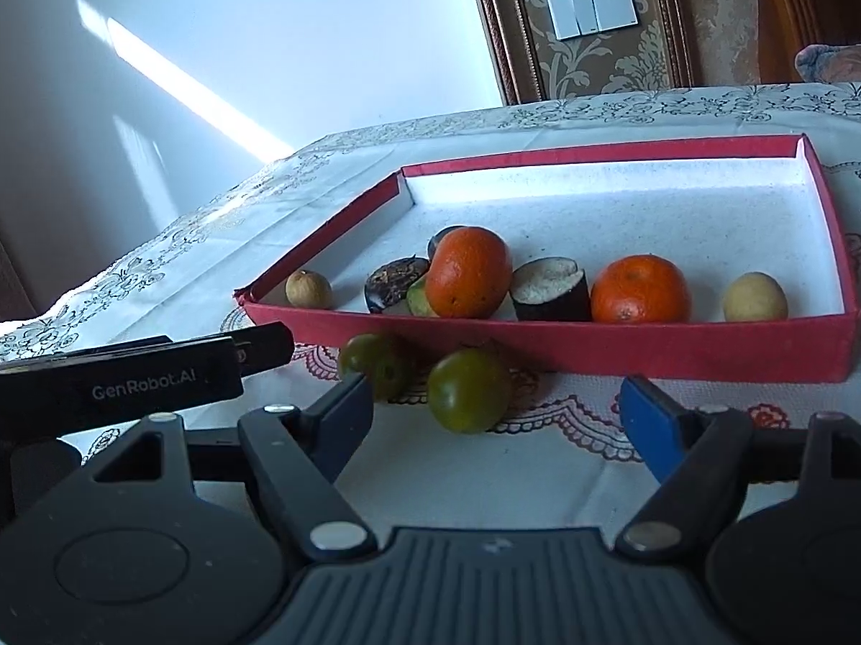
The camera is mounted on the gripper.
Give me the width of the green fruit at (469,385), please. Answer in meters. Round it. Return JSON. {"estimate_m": 0.03}
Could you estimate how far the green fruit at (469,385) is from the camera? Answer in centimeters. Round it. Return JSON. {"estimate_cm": 20}
